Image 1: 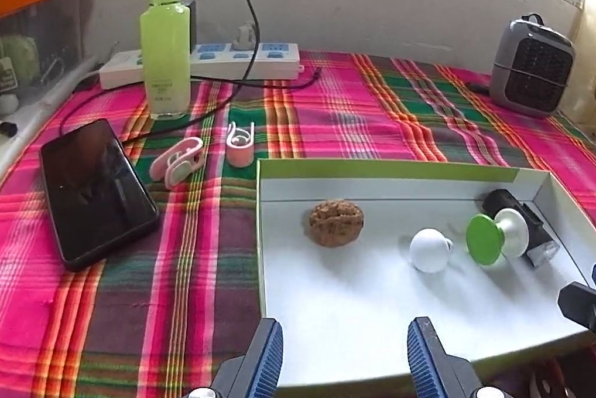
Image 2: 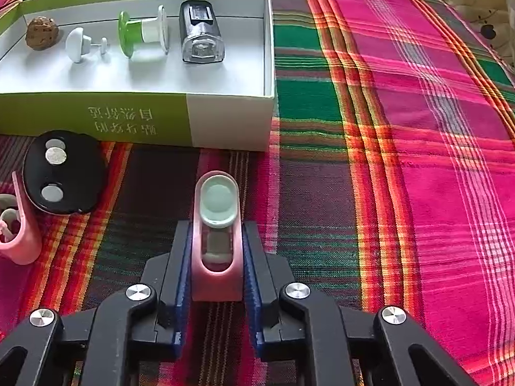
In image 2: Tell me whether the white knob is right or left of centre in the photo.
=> Left
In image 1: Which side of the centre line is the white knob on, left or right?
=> Right
